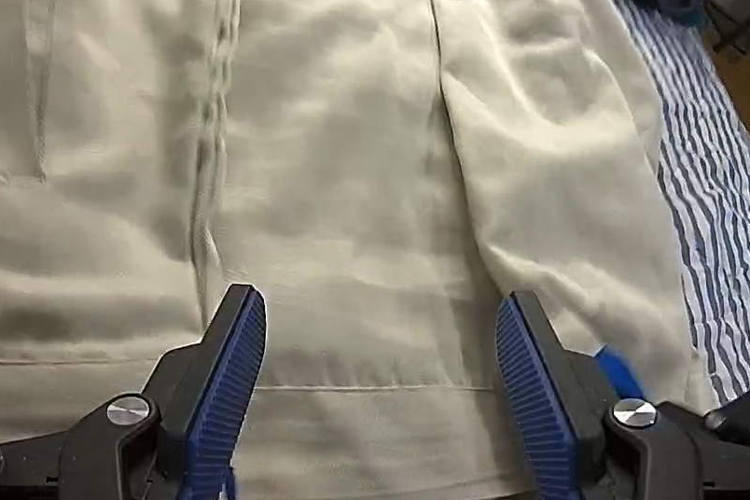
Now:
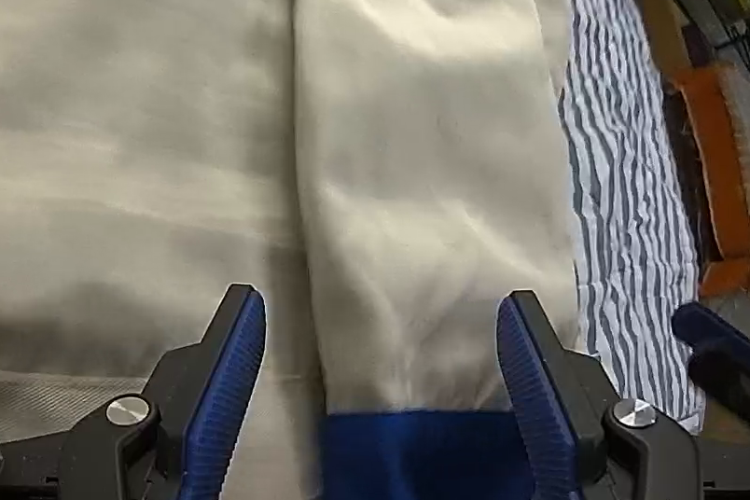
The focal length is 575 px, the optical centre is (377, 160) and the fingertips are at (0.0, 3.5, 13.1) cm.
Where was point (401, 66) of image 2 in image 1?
[536, 165]
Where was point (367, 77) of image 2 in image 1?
[513, 176]
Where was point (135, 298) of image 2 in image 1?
[381, 336]
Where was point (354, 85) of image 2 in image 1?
[505, 183]
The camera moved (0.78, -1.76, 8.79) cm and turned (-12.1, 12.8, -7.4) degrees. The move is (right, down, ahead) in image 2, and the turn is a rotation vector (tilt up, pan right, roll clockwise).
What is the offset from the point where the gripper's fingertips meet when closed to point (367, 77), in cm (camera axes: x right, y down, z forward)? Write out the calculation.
Match in image 1: (513, 176)
Lens distortion: too large to triangulate
Estimated depth ≈ 20.4 cm
Right of the camera = (x - centre x) × depth / focal length = (367 - 377) × 20.4 / 575 = -0.4 cm
Down from the camera = (y - centre y) × depth / focal length = (77 - 160) × 20.4 / 575 = -2.9 cm
Offset = (right, down, depth) - fingertips = (-0.4, -2.9, 20.4) - (0.0, 3.5, 13.1) = (-0.4, -6.4, 7.3) cm
Between the fingers? no
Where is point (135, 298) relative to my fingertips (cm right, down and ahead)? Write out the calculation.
Match in image 1: (381, 336)
Lens distortion: too large to triangulate
Estimated depth ≈ 14.2 cm
Right of the camera ≈ -6.5 cm
Down from the camera ≈ 3.7 cm
Offset = (right, down, depth) - fingertips = (-6.5, 3.7, 14.2) - (0.0, 3.5, 13.1) = (-6.5, 0.2, 1.1) cm
Between the fingers? no
